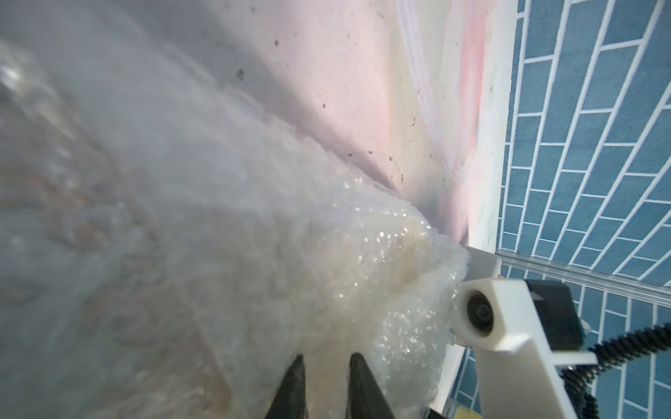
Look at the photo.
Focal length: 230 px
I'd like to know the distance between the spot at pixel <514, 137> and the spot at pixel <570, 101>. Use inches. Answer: About 3.6 inches.
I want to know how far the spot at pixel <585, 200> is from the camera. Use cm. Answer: 49.8 centimetres.
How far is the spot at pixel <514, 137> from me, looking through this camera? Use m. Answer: That's 0.467 metres.
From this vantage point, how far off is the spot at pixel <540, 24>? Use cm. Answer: The depth is 33.0 centimetres.
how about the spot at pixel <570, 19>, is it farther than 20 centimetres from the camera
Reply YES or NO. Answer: YES.
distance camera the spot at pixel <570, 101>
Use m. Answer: Estimated at 0.382 metres.
